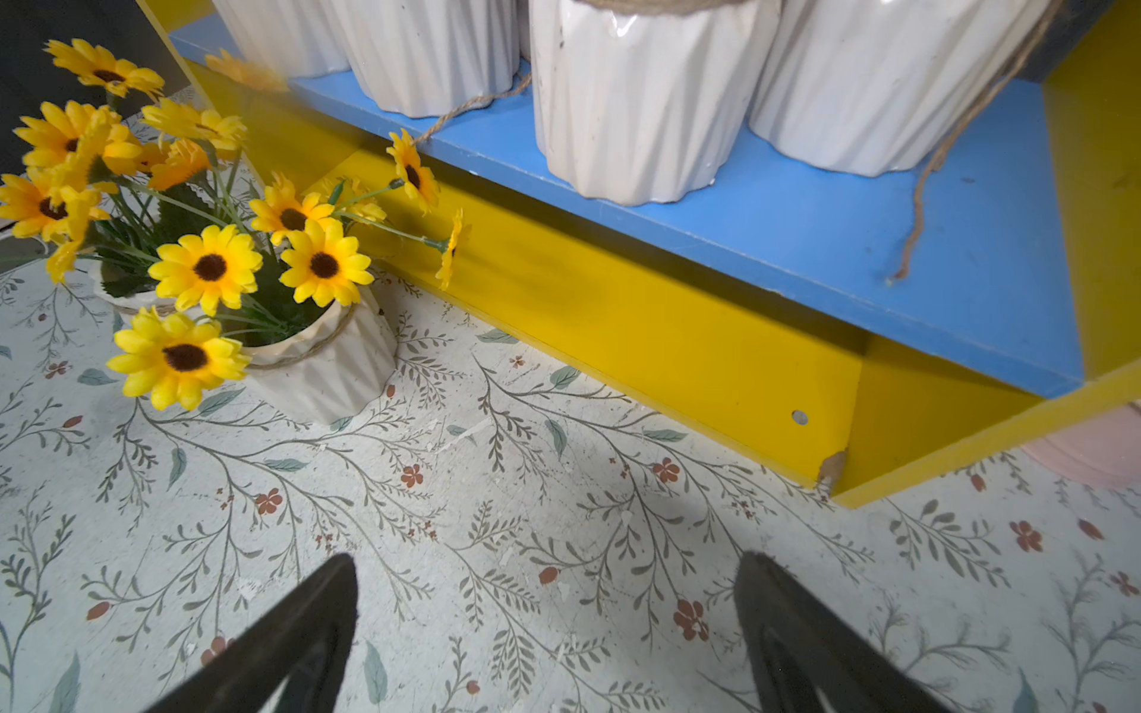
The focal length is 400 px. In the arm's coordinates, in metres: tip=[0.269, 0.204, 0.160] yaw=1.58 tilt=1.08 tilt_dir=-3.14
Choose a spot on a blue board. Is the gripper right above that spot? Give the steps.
Blue board: at (790, 226)
Where the gripper would land: (556, 623)
Error right in the picture: about 0.099 m
Error up in the picture: about 0.127 m
Picture right, in the arm's axes = (cos(yaw), sin(yaw)) = (cos(1.58), sin(1.58)) = (-0.009, 1.000)
Picture up, in the arm's axes = (-sin(yaw), cos(yaw)) = (-1.000, -0.009)
Move = error right * picture right + error up * picture up = 0.099 * (-0.009, 1.000) + 0.127 * (-1.000, -0.009) = (-0.128, 0.098) m
Target = tip + move = (0.269, 0.204) + (-0.128, 0.098) = (0.141, 0.302) m
Length of the move = sqrt((-0.128)^2 + 0.098^2) = 0.161 m
Lined up (within 0.02 m)? 0.161 >= 0.02, so no
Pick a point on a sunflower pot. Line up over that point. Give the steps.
Sunflower pot: at (434, 53)
Where the gripper would land: (556, 623)
Error right in the picture: about -0.060 m
Error up in the picture: about 0.205 m
Picture right, in the arm's axes = (cos(yaw), sin(yaw)) = (cos(1.58), sin(1.58)) = (-0.009, 1.000)
Picture up, in the arm's axes = (-sin(yaw), cos(yaw)) = (-1.000, -0.009)
Move = error right * picture right + error up * picture up = -0.060 * (-0.009, 1.000) + 0.205 * (-1.000, -0.009) = (-0.204, -0.062) m
Target = tip + move = (0.269, 0.204) + (-0.204, -0.062) = (0.065, 0.142) m
Length of the move = sqrt((-0.204)^2 + (-0.062)^2) = 0.213 m
Lined up before moving (within 0.02 m)? 0.213 >= 0.02, so no
